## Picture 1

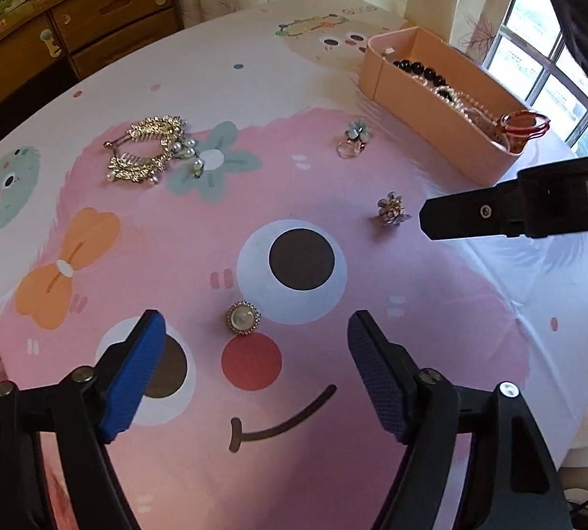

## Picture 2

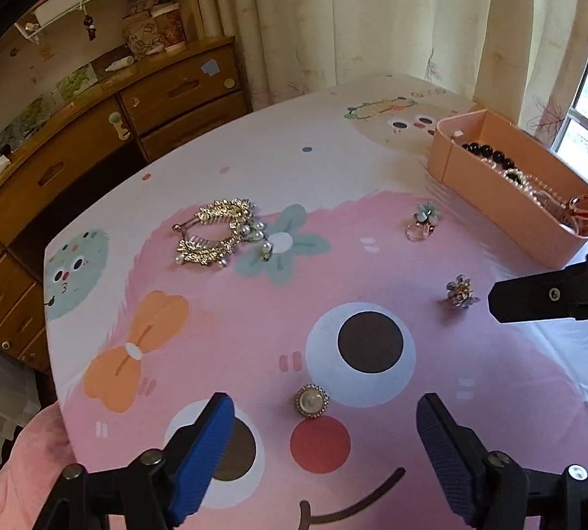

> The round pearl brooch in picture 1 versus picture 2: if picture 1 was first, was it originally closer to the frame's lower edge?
No.
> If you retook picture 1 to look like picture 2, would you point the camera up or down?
Up.
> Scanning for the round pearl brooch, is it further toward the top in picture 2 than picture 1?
No.
